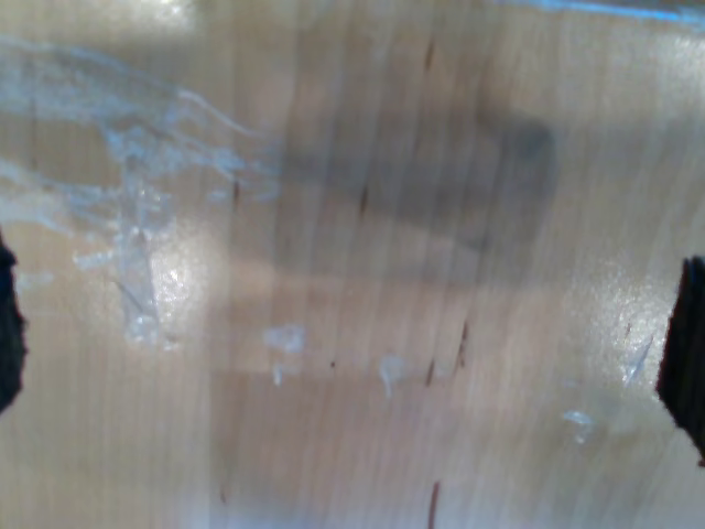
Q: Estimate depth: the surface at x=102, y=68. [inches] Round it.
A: 4 in
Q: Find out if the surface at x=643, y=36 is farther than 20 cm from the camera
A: No
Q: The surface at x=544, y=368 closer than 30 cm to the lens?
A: Yes
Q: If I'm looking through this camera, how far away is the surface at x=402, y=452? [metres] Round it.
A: 0.13 m
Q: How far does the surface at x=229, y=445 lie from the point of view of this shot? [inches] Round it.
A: 5 in
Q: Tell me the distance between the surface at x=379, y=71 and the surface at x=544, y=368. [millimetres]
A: 60 mm
